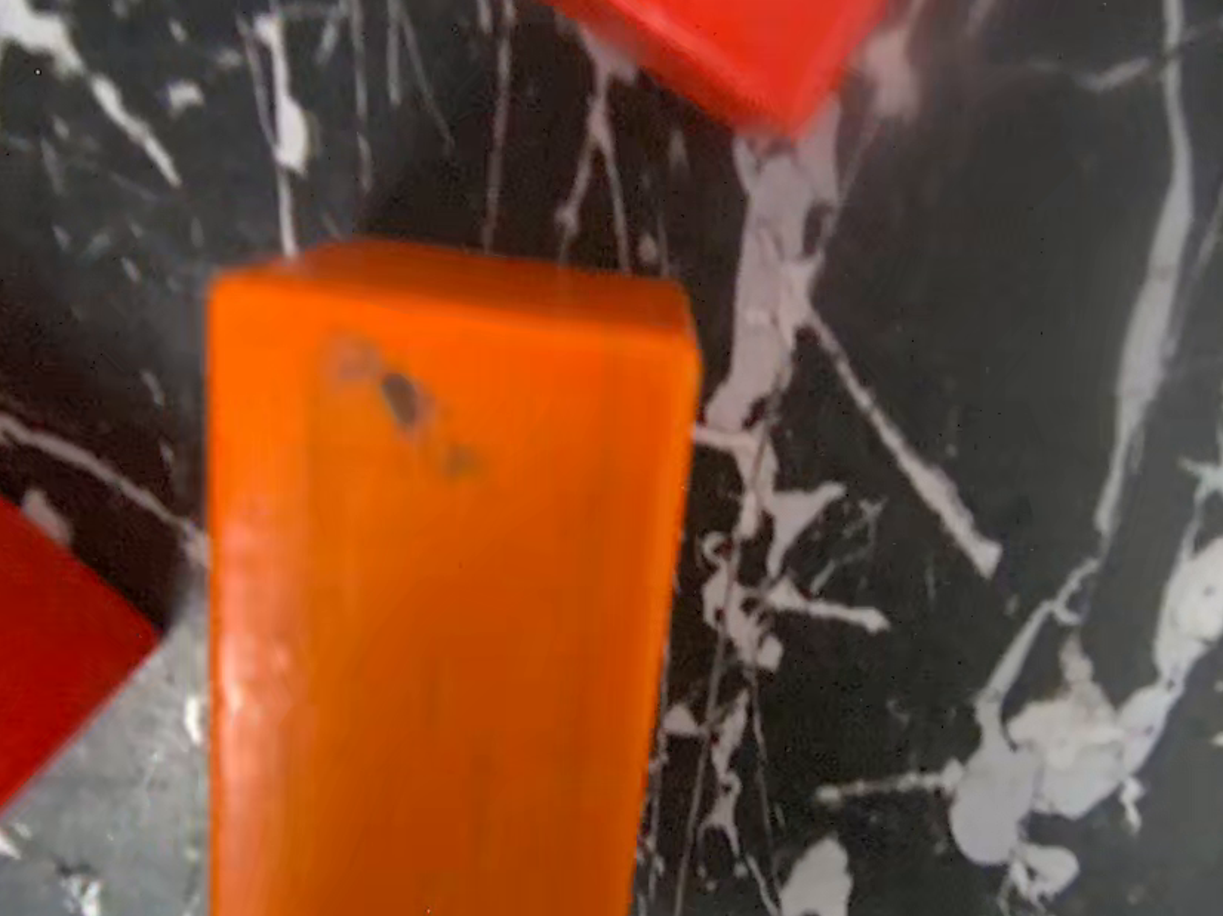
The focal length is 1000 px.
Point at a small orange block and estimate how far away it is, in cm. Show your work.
Position in the image: (452, 409)
Edges: (212, 674), (657, 696)
Span in the image = sqrt((657 - 212)**2 + (696 - 674)**2) = 446 px
Actual span ~ 2.9 cm
Distance from the camera = focal length * actual span / span in the image = 1000 * 2.9 / 446 = 6.5 cm
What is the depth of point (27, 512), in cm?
9.3
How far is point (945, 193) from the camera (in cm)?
8.8
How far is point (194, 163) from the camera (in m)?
0.085
